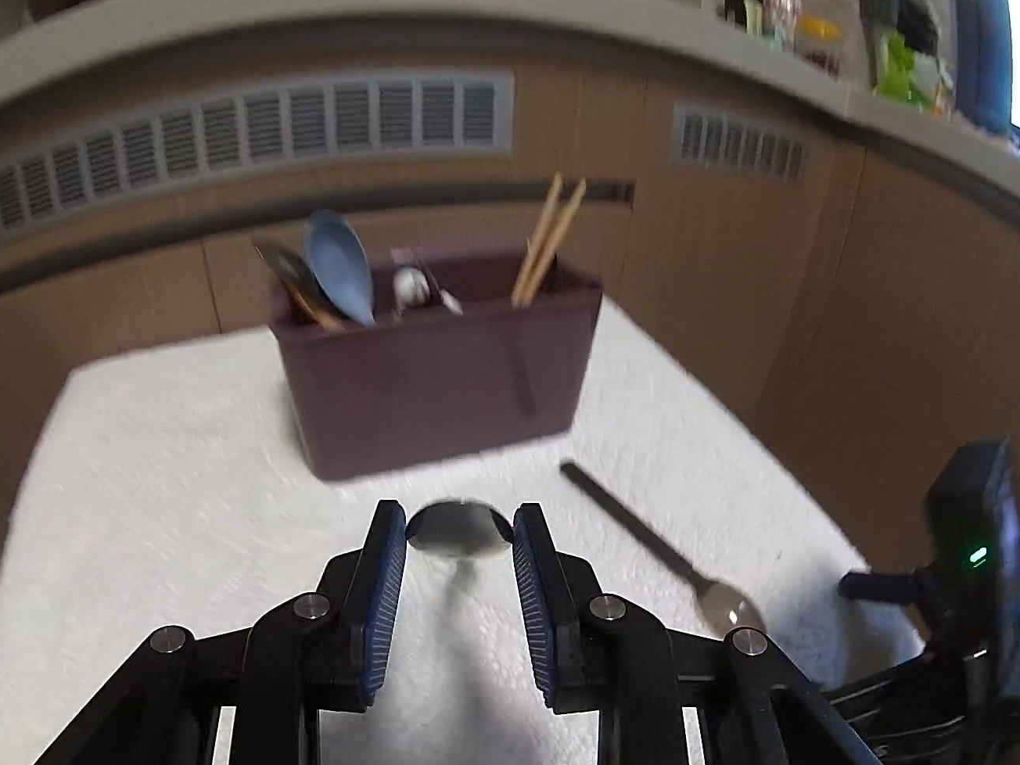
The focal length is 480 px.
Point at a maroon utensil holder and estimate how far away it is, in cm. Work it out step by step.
Position in the image: (425, 386)
Endpoints: (290, 388), (596, 320)
Span in pixels = sqrt((596 - 290)**2 + (388 - 320)**2) = 313 px
True span ~ 17.6 cm
Depth = focal length * true span / span in pixels = 480 * 17.6 / 313 = 27.0 cm
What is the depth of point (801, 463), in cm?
71.2
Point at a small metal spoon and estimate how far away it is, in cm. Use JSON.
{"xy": [726, 608], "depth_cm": 20.9}
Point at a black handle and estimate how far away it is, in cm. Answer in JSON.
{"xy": [591, 488], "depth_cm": 28.2}
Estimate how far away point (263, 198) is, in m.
0.371
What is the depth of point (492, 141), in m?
0.402
